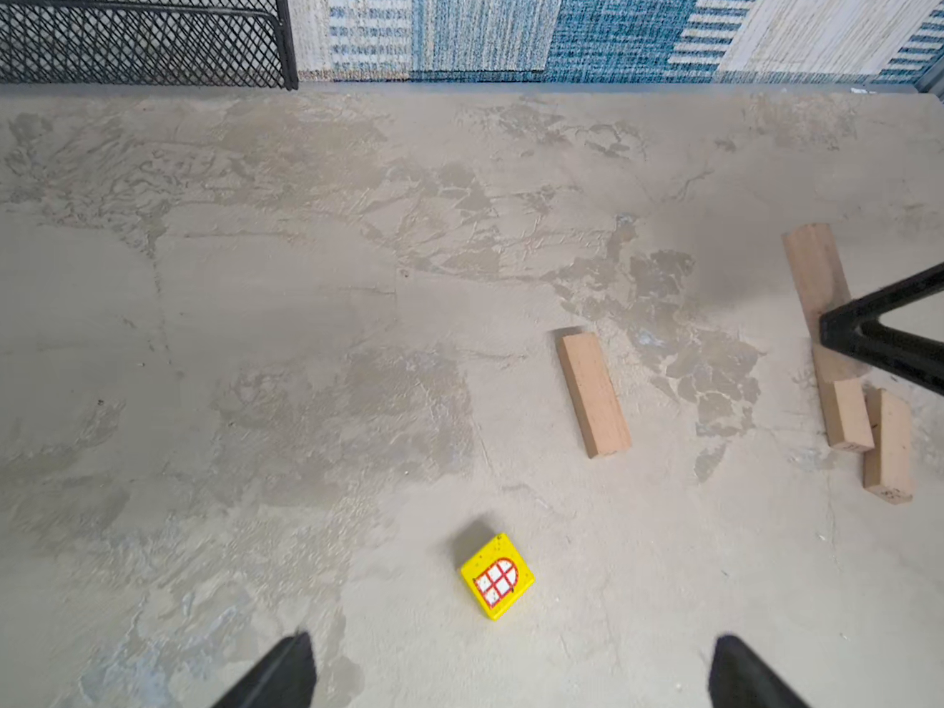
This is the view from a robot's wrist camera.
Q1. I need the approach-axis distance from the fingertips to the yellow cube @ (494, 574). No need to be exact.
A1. About 11 centimeters.

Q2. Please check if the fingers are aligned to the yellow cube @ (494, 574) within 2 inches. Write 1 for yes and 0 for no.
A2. 0

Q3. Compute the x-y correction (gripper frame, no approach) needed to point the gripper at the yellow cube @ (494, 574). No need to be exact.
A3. Left by 1 centimeter and down by 12 centimeters.

